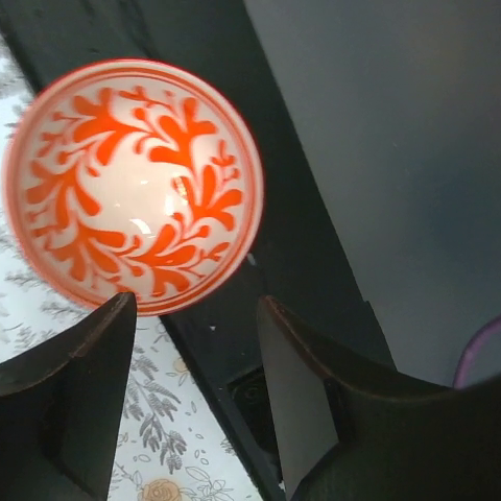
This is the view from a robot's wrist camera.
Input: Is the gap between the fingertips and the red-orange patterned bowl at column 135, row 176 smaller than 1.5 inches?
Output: no
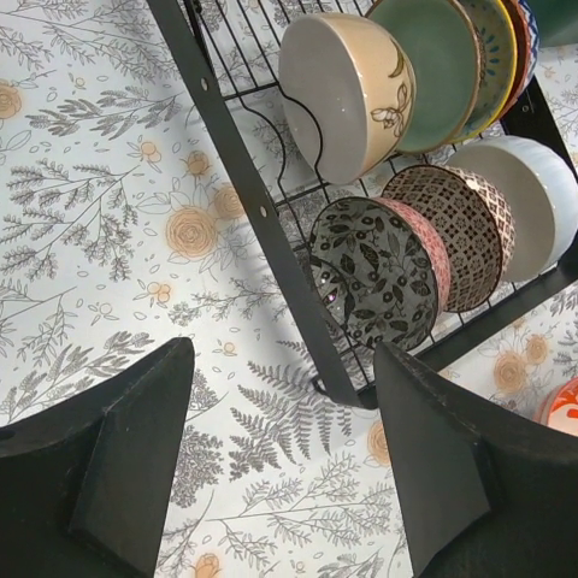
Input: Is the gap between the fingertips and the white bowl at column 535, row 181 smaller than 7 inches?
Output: no
